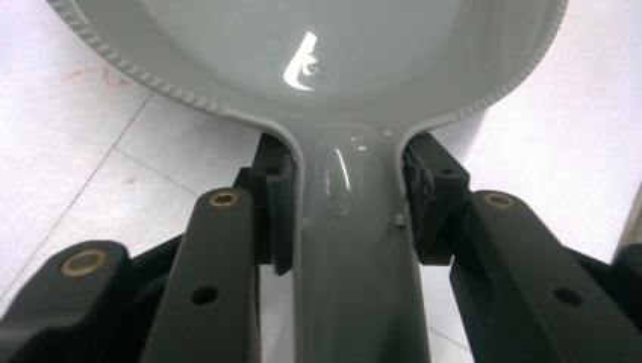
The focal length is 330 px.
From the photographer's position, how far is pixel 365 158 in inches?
3.70

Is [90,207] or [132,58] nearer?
[132,58]

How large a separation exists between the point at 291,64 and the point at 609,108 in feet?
0.485

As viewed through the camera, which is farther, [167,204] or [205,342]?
[167,204]

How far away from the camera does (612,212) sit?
14.5 centimetres

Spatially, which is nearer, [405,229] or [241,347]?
[241,347]

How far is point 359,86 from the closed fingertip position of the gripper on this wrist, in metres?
0.032

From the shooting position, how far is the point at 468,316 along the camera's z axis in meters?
0.074

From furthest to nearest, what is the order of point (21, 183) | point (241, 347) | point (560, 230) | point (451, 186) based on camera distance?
point (560, 230), point (21, 183), point (451, 186), point (241, 347)

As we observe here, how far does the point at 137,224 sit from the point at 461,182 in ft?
0.331

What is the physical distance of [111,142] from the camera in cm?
11.1

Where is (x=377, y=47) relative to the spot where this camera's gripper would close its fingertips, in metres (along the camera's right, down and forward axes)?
(0.016, -0.045, 0.013)

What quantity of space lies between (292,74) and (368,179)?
49mm

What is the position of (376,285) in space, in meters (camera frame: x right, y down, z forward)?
(0.013, 0.025, 0.080)

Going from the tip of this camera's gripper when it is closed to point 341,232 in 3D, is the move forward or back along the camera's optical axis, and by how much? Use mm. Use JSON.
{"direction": "back", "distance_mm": 22}

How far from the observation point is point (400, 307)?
78 mm

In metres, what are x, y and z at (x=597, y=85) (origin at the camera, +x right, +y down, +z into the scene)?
(0.127, -0.044, 0.150)

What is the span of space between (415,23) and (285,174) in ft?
0.282

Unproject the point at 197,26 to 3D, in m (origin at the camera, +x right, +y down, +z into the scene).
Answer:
(-0.041, -0.052, 0.109)

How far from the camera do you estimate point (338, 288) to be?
0.080 metres

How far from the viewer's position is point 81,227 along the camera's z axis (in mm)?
106

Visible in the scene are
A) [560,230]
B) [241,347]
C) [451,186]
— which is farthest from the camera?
[560,230]

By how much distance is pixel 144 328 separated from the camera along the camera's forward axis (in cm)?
6.3

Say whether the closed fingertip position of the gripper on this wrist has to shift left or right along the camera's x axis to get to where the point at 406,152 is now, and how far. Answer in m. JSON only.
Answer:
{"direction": "right", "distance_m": 0.019}

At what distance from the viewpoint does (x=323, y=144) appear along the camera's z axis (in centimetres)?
9.7

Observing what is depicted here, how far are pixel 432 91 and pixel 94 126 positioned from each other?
0.115 meters
